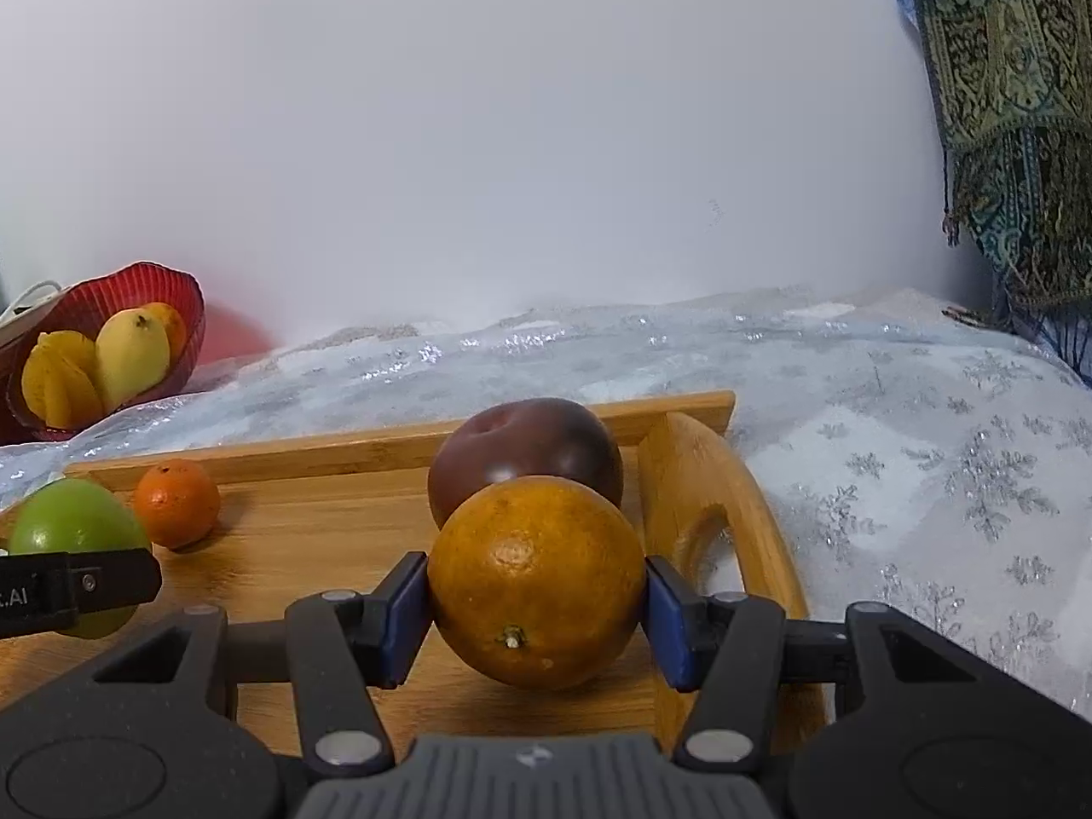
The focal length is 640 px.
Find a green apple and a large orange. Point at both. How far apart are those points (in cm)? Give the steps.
Green apple: at (67, 516), depth: about 17.3 cm
Large orange: at (536, 567), depth: about 11.5 cm
Gap in the image plane: about 16.2 cm
Depth gap = 17.3 - 11.5 = 5.8 cm
Straight-line distance = sqrt(gap in the image plane^2 + depth gap^2) = sqrt(16.2^2 + 5.8^2) = 17.2 cm
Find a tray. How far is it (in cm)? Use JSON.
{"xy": [314, 513], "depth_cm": 26.2}
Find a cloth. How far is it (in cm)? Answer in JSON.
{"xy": [934, 466], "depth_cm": 23.1}
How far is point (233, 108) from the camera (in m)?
0.524
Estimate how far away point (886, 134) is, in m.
0.483
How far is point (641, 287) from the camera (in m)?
0.579
